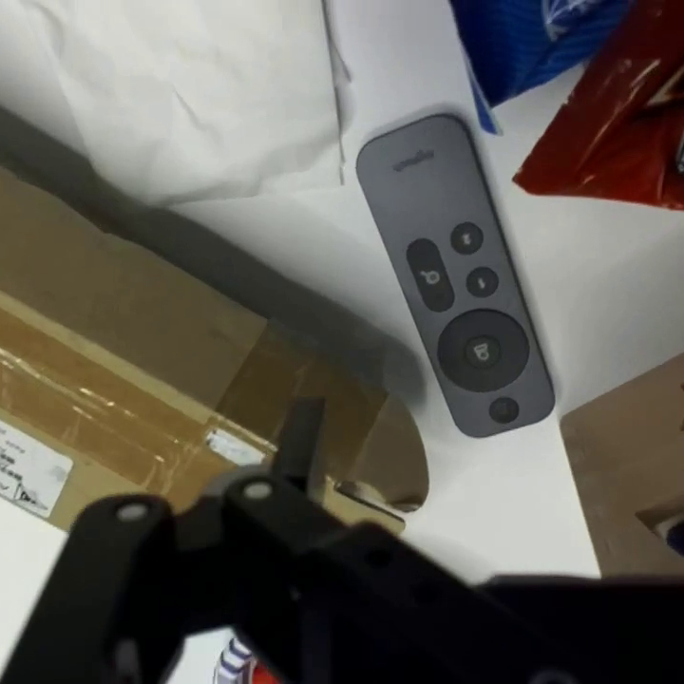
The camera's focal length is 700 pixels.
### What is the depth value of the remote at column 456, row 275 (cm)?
28.7

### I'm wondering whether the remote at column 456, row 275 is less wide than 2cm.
No

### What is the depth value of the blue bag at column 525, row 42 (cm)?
20.4

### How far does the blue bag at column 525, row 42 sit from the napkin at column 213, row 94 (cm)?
12.4

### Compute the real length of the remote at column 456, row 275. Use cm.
13.9

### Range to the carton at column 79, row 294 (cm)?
23.6

